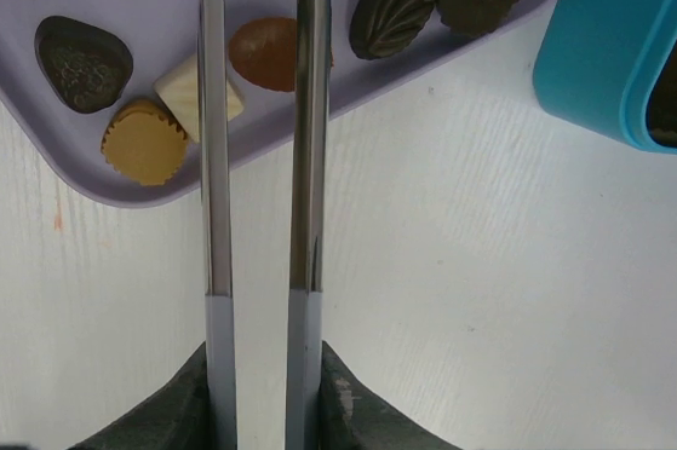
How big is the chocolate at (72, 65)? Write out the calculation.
Real size ≈ 3.0 cm
Edge pixels: (37, 53), (126, 83)
Apparent size = √((126 - 37)² + (83 - 53)²) = 94 px
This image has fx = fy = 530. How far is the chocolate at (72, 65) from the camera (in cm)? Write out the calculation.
Depth = focal length · real size / apparent size = 530 · 3.0 / 94 = 16.9 cm
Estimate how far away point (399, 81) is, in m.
0.201
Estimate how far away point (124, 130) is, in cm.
18.5
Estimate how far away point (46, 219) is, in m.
0.218
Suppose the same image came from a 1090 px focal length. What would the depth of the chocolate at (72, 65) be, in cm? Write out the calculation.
Depth = focal length · real size / apparent size = 1090 · 3.0 / 94 = 34.8 cm
